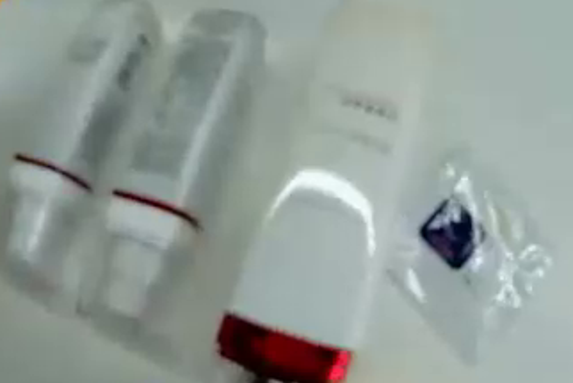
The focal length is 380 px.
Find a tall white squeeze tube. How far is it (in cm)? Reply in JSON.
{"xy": [164, 196], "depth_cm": 13.0}
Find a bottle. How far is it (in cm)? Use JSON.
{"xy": [54, 175], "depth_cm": 13.5}
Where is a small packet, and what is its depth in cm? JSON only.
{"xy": [468, 259], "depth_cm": 14.7}
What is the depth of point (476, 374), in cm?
13.8
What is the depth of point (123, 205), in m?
0.131
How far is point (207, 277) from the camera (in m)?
0.153
